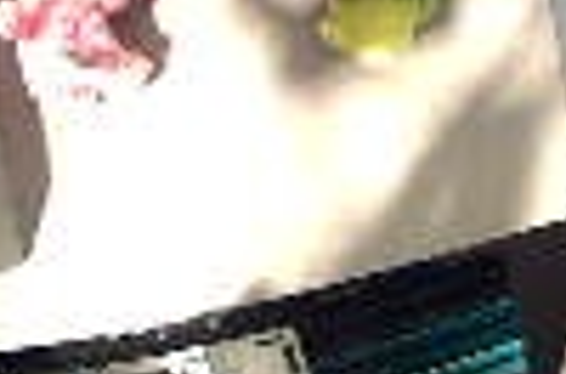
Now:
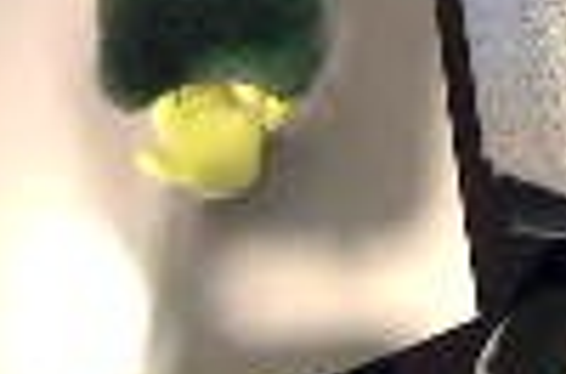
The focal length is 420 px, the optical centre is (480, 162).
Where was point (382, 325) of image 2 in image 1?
[500, 209]
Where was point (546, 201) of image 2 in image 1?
out of view
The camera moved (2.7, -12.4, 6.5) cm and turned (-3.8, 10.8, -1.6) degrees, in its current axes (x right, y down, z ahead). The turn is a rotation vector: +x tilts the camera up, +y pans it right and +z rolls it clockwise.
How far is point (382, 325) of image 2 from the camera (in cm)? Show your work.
Match in image 1: (500, 209)
Lens distortion: too large to triangulate
Depth ~ 35.0 cm
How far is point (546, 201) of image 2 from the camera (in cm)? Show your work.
Match in image 1: out of view, so can't triangulate
Depth ~ 105.2 cm
